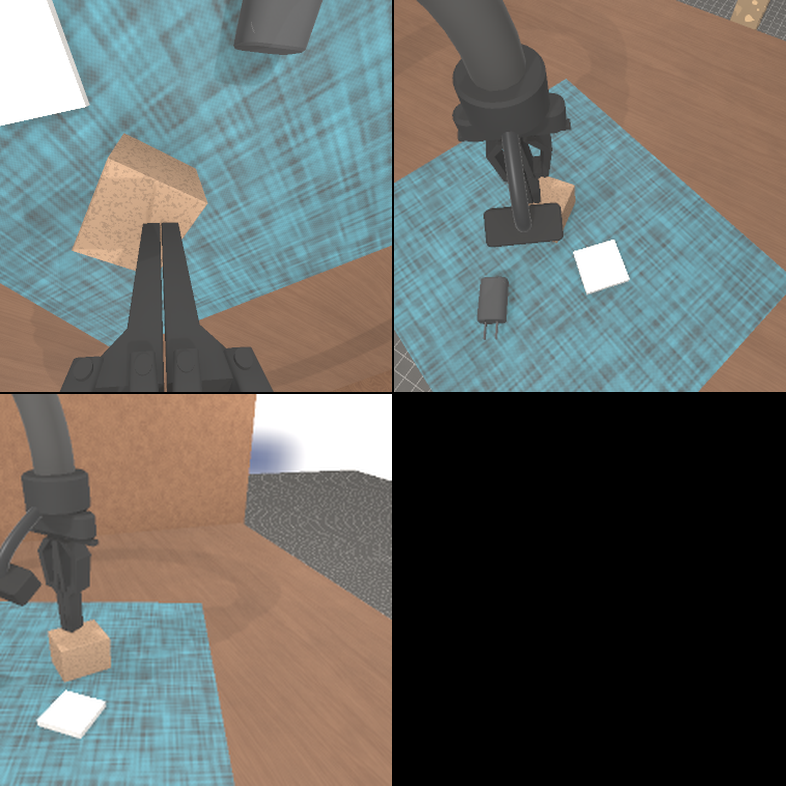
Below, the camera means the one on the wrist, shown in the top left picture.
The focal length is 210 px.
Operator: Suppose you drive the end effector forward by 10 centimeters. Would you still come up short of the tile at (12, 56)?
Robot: no
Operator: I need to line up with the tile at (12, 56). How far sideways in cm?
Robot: 7.2 centimeters to the left, approximately.
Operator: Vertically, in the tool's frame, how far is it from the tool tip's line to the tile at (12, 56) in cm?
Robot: A correction of 8.5 centimeters up.
